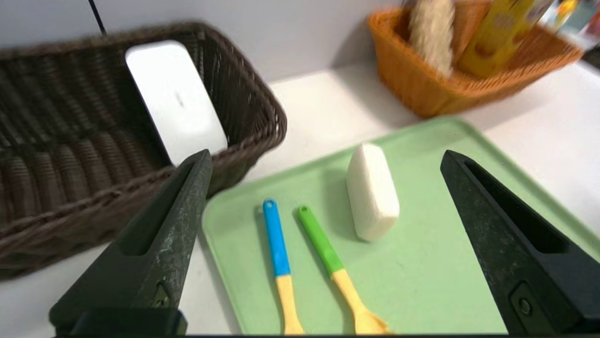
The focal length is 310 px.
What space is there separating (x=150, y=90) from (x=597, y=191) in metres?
0.56

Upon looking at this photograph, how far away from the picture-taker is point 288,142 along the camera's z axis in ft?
1.27

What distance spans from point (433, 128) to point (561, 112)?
250mm

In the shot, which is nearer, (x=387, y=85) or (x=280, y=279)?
(x=280, y=279)

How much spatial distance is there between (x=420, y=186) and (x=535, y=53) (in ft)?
1.25

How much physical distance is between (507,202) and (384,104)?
0.40 meters

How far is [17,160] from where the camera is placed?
0.32 m

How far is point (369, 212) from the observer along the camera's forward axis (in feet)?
0.93

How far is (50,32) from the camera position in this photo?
286 mm

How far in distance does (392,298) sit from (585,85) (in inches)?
22.67

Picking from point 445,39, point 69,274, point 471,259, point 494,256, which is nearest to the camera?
point 494,256

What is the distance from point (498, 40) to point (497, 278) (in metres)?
0.53

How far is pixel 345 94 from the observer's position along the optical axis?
1.524ft

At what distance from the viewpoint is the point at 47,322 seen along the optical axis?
0.24 m

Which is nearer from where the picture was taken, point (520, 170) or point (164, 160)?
point (164, 160)

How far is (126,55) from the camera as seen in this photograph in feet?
1.03

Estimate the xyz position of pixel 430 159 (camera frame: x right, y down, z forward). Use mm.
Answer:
(165, -12, 390)

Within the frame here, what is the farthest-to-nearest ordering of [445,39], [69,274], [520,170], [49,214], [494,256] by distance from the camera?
1. [445,39]
2. [520,170]
3. [69,274]
4. [49,214]
5. [494,256]

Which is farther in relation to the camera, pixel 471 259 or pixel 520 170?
pixel 520 170

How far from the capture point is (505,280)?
0.270 ft

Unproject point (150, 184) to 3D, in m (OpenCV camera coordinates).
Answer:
(-0.111, 0.011, 0.226)

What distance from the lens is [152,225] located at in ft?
0.27

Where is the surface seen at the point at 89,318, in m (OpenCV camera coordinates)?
(-0.039, 0.028, 0.057)
